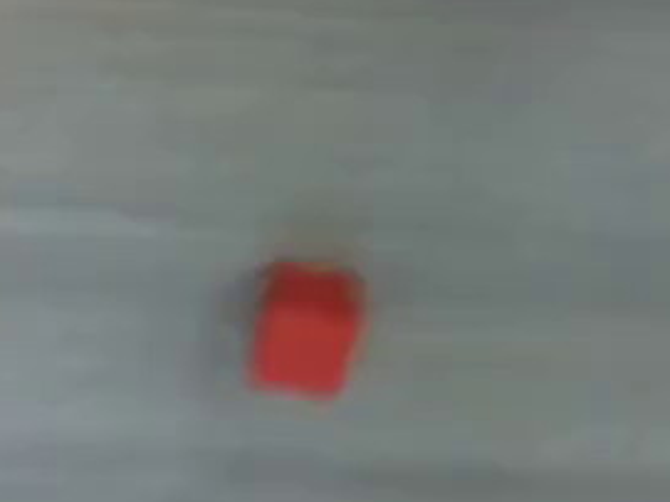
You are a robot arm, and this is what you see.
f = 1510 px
the surface at (75, 273) distance to camera: 416 mm
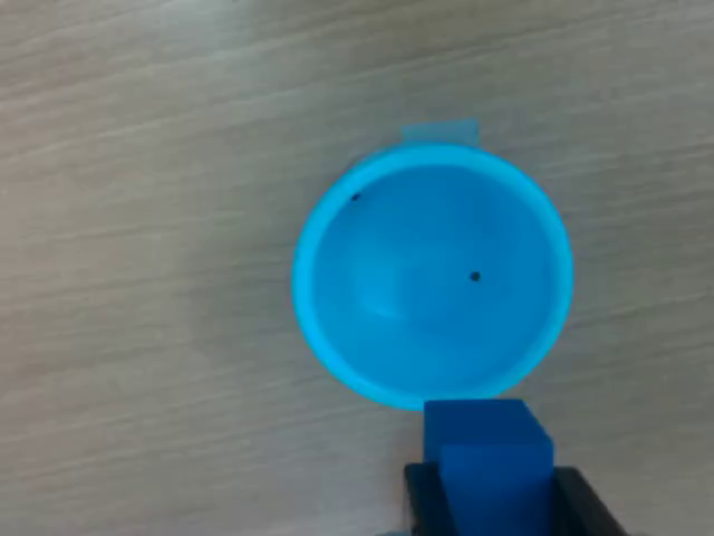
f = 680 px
the surface at (316, 404) distance to camera: 340 mm
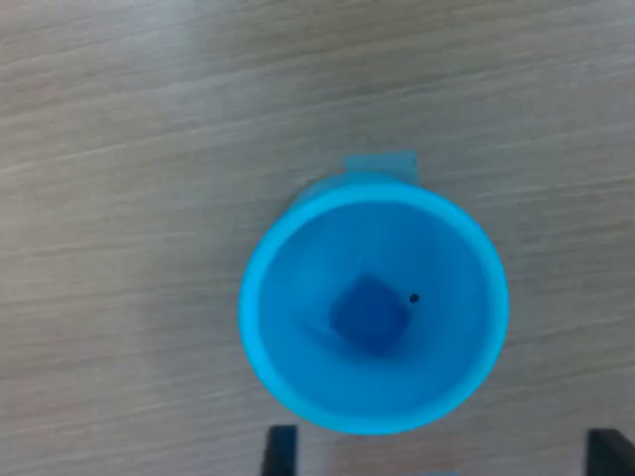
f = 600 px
the surface at (556, 392) distance to camera: 317 mm
